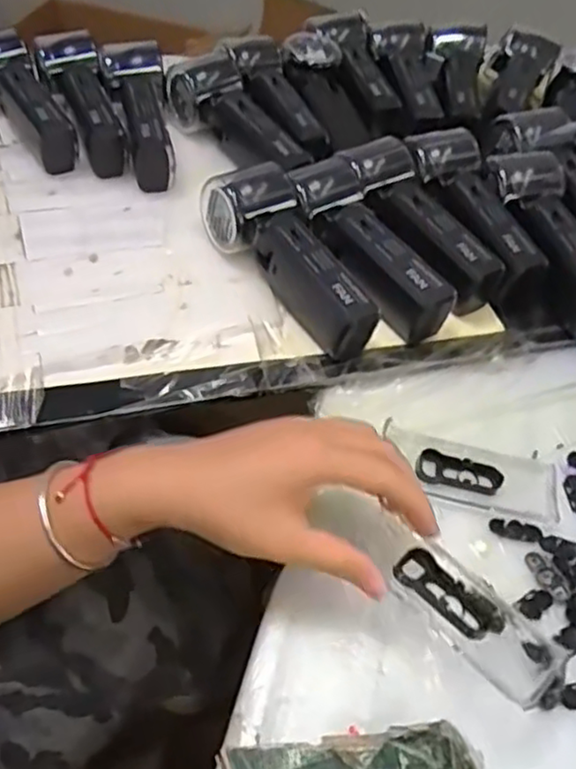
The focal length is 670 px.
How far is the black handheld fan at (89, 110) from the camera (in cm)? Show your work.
Endpoints: (59, 33), (106, 179)
Real size: about 13.2 cm
Apparent size = sqrt((106 - 59)^2 + (179 - 33)^2) = 153 px
Depth = focal length * real size / apparent size = 670 * 13.2 / 153 = 57.8 cm
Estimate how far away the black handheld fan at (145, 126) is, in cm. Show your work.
Endpoints: (128, 42), (148, 193)
Real size: about 13.0 cm
Apparent size = sqrt((148 - 128)^2 + (193 - 42)^2) = 152 px
Depth = focal length * real size / apparent size = 670 * 13.0 / 152 = 57.3 cm
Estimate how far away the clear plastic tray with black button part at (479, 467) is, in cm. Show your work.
Endpoints: (382, 435), (555, 484)
Real size: about 11.1 cm
Apparent size = sqrt((555 - 382)^2 + (484 - 435)^2) = 180 px
Depth = focal length * real size / apparent size = 670 * 11.1 / 180 = 41.3 cm
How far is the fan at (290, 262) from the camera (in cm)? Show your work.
Endpoints: (223, 174), (350, 359)
Real size: about 16.0 cm
Apparent size = sqrt((350 - 223)^2 + (359 - 174)^2) = 224 px
Depth = focal length * real size / apparent size = 670 * 16.0 / 224 = 47.9 cm
